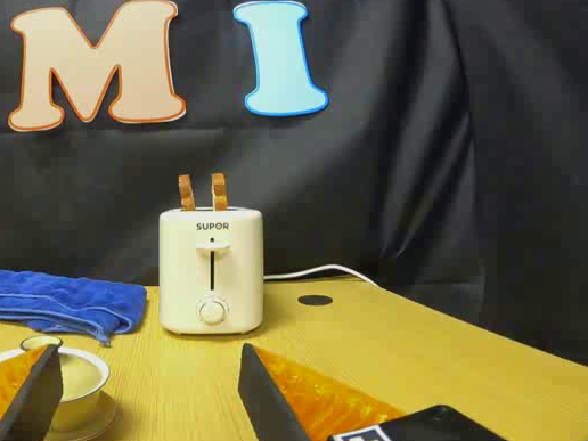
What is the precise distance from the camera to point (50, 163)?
61.4 centimetres

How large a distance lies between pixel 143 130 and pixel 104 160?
106 millimetres

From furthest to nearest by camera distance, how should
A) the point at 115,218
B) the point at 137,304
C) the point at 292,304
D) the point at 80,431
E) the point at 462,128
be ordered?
1. the point at 462,128
2. the point at 115,218
3. the point at 292,304
4. the point at 137,304
5. the point at 80,431

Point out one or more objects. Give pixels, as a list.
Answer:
- teacup (71, 384)

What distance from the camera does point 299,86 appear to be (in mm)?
716

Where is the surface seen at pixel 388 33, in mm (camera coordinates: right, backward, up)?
(254, -724, 457)

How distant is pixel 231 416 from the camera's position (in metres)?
0.258

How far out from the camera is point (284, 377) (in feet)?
0.416

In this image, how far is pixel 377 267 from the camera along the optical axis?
78.4 centimetres

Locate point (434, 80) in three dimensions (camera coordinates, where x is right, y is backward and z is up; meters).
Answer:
(0.350, -0.748, 0.337)

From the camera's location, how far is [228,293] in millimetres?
424

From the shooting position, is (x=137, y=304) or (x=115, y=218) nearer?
(x=137, y=304)

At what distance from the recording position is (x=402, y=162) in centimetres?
76.1

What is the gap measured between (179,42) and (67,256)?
1.904ft

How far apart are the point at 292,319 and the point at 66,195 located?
1.725ft

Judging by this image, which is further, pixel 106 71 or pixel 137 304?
pixel 106 71

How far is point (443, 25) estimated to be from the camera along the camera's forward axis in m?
0.747

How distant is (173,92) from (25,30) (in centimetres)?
38.2
